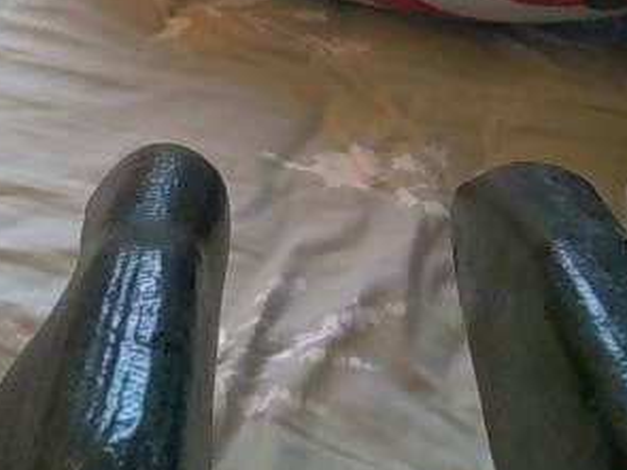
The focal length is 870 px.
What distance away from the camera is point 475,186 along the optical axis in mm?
103

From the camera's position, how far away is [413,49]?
0.75 metres

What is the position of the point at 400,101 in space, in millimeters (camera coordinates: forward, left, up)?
(710, -71, 113)

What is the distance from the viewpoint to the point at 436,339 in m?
0.58

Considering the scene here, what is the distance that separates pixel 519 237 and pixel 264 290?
0.49 metres

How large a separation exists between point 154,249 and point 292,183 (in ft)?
1.86

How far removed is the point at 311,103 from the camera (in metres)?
0.70

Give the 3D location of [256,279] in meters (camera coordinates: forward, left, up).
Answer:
(0.580, 0.040, -0.029)

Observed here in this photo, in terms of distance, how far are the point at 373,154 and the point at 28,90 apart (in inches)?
10.89

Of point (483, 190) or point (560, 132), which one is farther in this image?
point (560, 132)

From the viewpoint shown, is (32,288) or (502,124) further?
(502,124)

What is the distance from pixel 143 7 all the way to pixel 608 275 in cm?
71.8

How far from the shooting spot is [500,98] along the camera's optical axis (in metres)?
0.73

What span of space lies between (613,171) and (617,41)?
0.506 ft

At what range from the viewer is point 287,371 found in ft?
1.77

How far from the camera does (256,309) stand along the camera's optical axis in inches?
22.21

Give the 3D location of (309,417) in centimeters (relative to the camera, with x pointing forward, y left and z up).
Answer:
(52.4, 0.4, -10.8)

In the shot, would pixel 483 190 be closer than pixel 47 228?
Yes

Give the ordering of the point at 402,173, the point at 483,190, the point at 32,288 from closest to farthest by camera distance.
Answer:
the point at 483,190, the point at 32,288, the point at 402,173

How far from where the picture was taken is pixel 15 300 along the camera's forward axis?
54.0 cm

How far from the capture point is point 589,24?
0.78 m

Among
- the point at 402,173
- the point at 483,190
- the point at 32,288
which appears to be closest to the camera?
the point at 483,190
